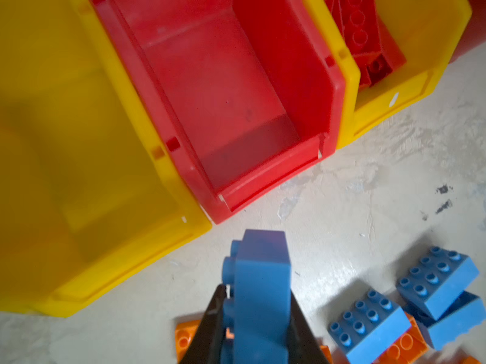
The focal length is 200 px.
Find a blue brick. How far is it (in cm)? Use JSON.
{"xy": [436, 282], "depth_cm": 19.2}
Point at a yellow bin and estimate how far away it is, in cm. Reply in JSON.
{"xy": [85, 205], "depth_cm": 17.8}
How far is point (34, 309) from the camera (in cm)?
12.6
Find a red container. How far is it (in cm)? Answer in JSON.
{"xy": [237, 77], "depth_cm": 20.2}
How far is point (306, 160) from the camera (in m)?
0.174
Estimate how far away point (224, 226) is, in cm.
19.5
